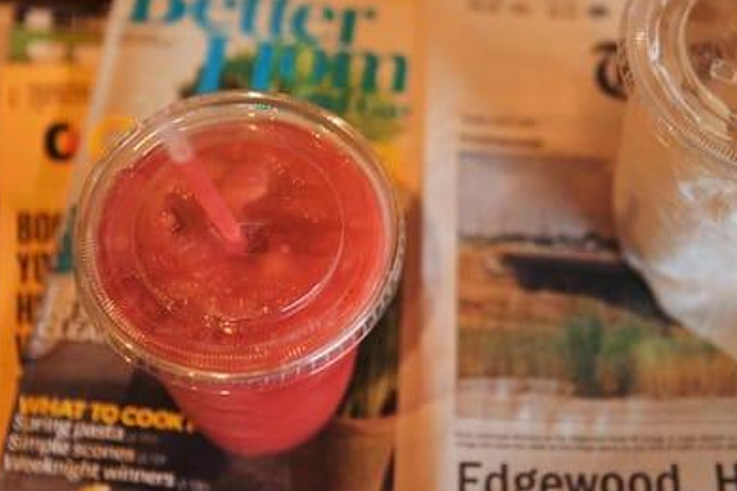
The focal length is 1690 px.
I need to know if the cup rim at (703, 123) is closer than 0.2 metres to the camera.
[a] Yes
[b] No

b

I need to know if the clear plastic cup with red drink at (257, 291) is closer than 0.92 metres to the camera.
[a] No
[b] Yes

b

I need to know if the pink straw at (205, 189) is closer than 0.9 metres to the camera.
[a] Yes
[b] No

a

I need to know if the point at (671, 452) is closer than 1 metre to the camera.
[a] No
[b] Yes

b

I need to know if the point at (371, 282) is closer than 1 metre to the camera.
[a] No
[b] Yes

b

